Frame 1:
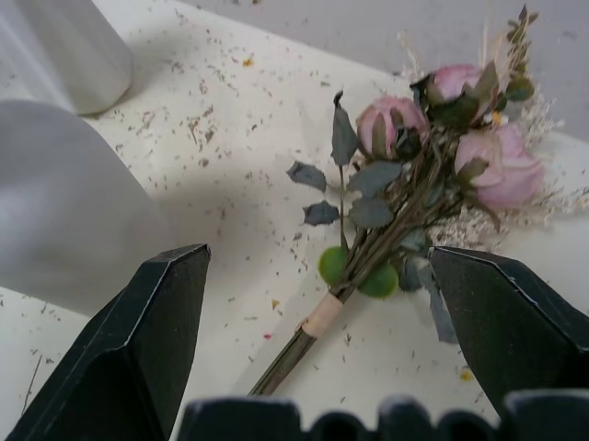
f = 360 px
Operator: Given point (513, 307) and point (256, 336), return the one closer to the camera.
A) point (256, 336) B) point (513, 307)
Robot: B)
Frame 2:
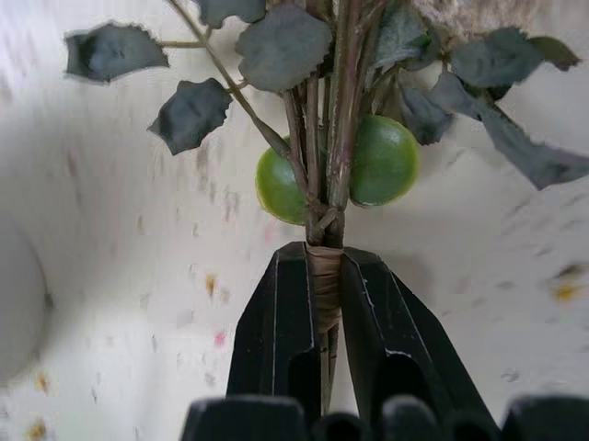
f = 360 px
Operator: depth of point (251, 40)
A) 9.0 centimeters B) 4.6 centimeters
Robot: A)
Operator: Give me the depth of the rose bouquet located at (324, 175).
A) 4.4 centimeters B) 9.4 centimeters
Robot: B)
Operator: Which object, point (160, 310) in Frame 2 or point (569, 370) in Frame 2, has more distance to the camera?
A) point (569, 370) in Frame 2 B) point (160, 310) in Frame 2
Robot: B)
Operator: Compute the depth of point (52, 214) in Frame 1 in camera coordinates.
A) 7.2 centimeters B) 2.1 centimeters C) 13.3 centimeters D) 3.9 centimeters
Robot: C)
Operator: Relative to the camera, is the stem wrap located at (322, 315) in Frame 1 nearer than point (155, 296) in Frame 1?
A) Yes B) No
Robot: B)
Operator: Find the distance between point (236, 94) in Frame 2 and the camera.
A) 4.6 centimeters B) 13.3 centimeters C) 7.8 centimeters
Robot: B)
